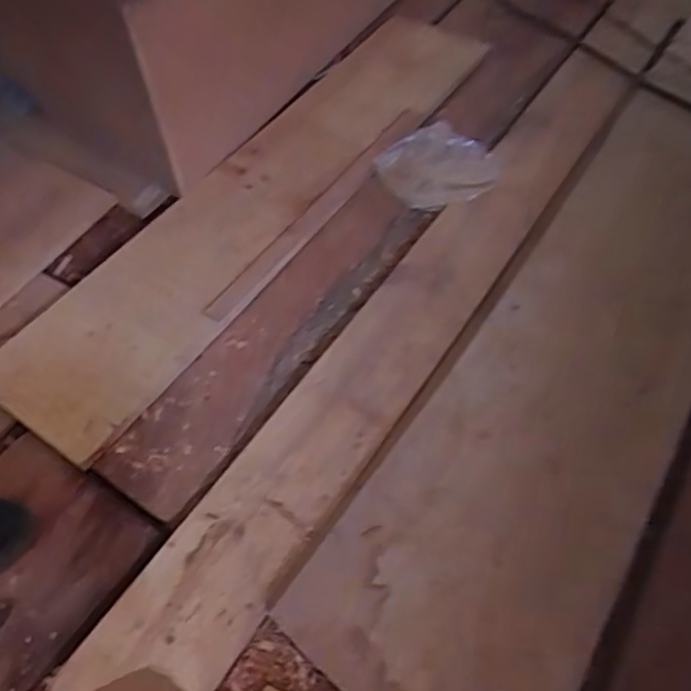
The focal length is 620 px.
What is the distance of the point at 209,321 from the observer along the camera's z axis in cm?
99.7

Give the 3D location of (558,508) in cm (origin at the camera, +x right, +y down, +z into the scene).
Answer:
(27.4, 21.0, 80.2)

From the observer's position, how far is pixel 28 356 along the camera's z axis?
97.2 centimetres

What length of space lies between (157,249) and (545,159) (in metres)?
0.747

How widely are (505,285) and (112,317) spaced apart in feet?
2.134

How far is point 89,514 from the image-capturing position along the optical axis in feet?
2.752

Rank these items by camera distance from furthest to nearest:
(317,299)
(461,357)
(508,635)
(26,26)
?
(26,26)
(317,299)
(461,357)
(508,635)

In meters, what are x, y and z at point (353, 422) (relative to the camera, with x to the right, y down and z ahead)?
(0.012, 0.111, 0.891)

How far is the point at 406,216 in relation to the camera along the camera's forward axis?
1165 mm

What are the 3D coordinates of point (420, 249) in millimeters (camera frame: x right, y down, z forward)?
(134, -172, 1109)

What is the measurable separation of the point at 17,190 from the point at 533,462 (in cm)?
109.8

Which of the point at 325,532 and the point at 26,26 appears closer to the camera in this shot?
the point at 325,532

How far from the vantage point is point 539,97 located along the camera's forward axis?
4.474ft

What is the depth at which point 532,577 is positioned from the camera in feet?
2.429

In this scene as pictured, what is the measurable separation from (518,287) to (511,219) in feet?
0.589

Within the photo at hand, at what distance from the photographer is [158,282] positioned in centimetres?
106.2

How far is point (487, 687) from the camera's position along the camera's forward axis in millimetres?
672

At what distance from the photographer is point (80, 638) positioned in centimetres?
74.7

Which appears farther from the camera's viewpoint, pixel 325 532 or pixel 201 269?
pixel 201 269

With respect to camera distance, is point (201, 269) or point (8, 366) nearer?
point (8, 366)

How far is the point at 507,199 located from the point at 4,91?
105.1 centimetres

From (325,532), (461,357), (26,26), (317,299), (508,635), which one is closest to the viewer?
(508,635)

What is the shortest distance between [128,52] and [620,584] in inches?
45.01
